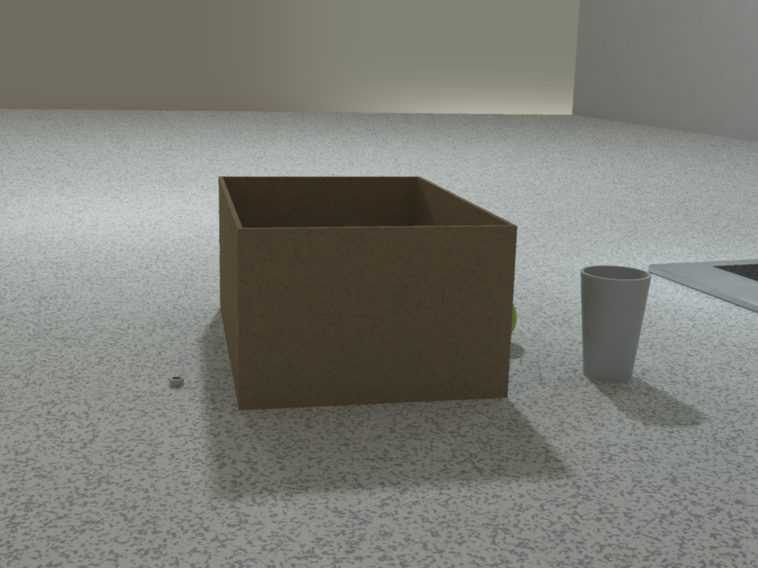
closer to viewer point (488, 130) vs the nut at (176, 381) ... The nut at (176, 381).
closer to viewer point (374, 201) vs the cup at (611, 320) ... The cup at (611, 320).
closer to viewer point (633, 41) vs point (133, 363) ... Point (133, 363).
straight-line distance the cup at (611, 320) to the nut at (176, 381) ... 0.438 meters.
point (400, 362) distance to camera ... 0.926 meters.
